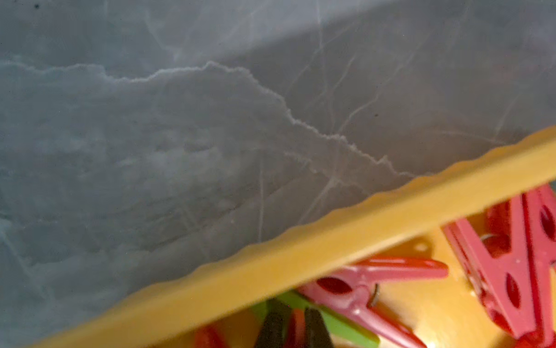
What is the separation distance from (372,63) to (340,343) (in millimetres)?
89

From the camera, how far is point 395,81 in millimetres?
115

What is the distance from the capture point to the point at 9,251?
11.5 centimetres

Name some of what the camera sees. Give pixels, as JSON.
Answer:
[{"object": "green peg", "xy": [342, 324]}, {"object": "red clothespin", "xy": [295, 344]}, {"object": "storage box", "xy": [348, 236]}]

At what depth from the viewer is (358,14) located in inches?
4.47

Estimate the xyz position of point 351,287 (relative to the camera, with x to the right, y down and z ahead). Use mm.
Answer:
(25, 35, 105)

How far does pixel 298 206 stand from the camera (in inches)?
4.56

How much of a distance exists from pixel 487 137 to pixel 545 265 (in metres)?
0.047

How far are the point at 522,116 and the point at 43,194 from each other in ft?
0.597

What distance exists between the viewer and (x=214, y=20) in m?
0.113

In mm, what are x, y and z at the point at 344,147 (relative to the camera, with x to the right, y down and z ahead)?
(26, -10, 115)

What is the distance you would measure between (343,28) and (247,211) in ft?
0.244

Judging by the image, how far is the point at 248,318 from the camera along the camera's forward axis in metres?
0.109

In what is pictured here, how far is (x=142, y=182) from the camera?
4.51 inches

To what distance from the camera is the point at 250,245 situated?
0.115 meters
